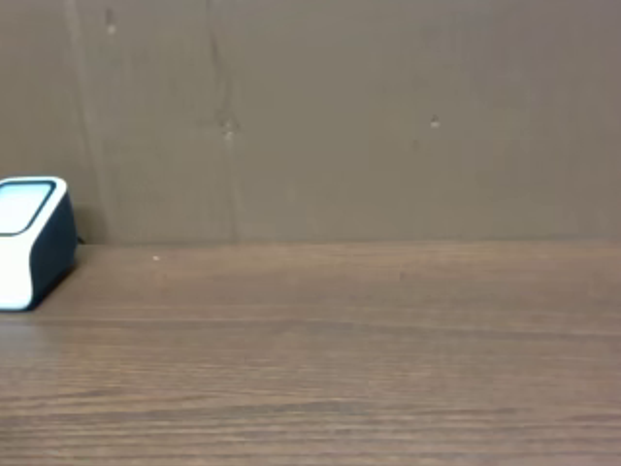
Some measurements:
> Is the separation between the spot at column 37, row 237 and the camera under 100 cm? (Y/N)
Y
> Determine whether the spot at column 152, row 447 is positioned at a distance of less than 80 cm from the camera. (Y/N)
Y
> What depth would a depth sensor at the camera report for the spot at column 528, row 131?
roughly 58.0 cm
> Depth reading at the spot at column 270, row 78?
roughly 58.8 cm
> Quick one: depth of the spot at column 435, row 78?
roughly 57.2 cm
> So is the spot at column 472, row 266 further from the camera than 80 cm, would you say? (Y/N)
N
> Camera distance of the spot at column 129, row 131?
roughly 62.4 cm
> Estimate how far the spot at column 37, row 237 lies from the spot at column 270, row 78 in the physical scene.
roughly 25.5 cm
